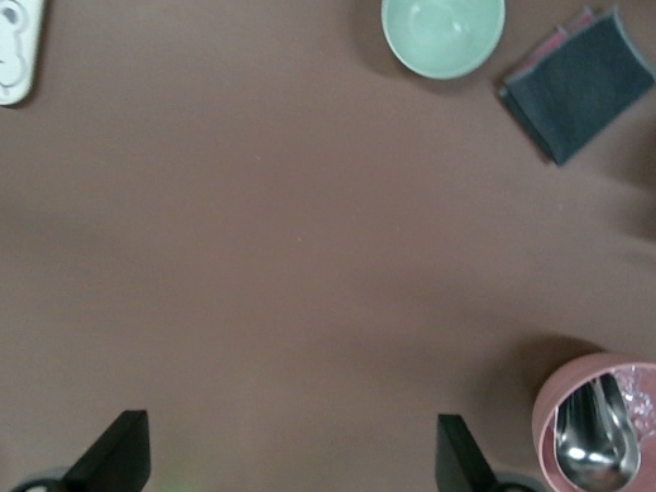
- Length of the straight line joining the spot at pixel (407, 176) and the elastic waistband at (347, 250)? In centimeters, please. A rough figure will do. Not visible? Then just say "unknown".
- unknown
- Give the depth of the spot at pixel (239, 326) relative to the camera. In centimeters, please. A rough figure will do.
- approximately 61cm
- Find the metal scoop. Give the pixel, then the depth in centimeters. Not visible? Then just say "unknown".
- (595, 435), 57cm
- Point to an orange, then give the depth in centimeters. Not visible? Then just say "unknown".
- unknown
